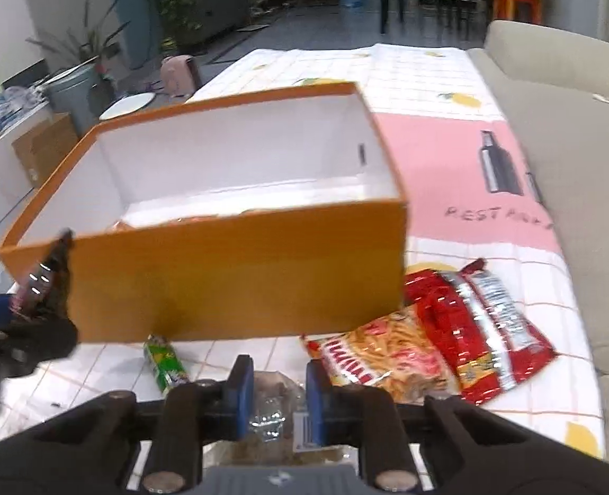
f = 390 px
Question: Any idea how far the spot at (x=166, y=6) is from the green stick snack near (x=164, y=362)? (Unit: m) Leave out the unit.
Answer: 3.055

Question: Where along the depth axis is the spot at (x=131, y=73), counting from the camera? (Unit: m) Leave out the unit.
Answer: 2.389

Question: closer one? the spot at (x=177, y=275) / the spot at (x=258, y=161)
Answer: spot at (x=177, y=275)

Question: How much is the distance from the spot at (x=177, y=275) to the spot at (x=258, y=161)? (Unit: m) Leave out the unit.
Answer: 0.213

